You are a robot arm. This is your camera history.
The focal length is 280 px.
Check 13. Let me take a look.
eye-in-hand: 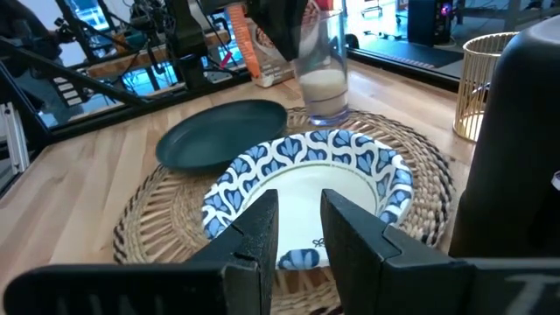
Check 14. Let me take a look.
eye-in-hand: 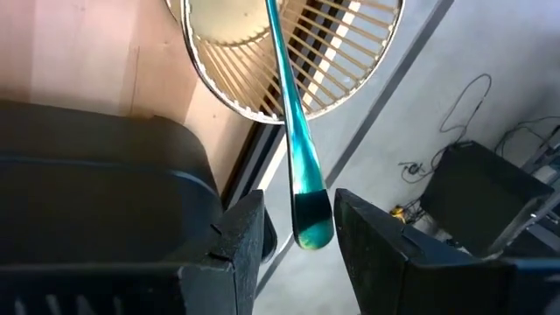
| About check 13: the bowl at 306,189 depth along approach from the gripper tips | 17 centimetres |
